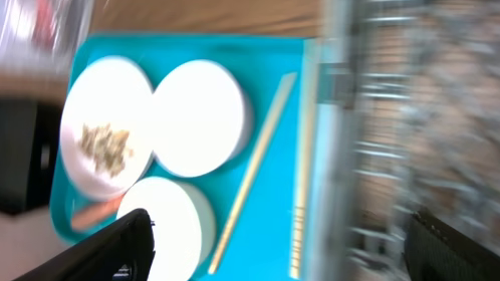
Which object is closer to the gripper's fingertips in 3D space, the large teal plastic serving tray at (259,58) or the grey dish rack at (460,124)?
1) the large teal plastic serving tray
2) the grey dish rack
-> 2) the grey dish rack
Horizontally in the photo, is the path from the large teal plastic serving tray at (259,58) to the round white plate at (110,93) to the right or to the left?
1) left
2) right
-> 1) left
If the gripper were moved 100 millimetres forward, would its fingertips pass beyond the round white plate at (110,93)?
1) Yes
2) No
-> 2) No
